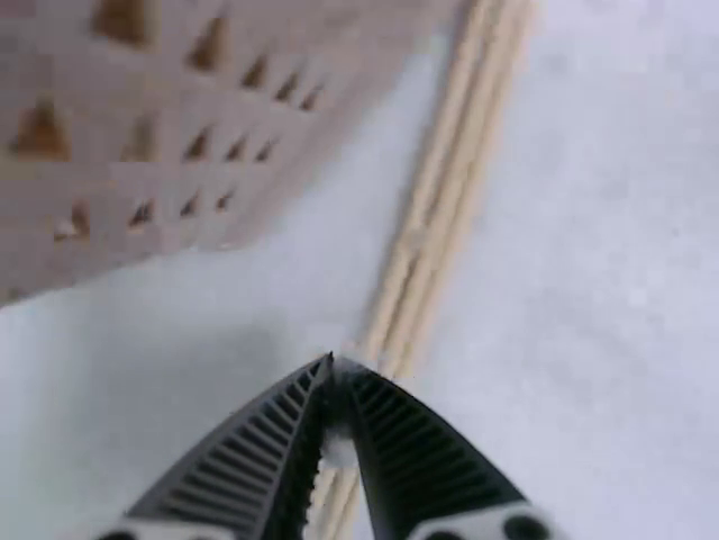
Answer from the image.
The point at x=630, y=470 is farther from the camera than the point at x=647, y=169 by 2.3 cm.
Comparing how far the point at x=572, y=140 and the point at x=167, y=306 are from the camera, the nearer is the point at x=572, y=140.
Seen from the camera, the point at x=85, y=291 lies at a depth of 17.3 cm.
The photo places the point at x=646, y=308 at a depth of 15.5 cm.
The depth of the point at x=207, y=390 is 17.7 cm.
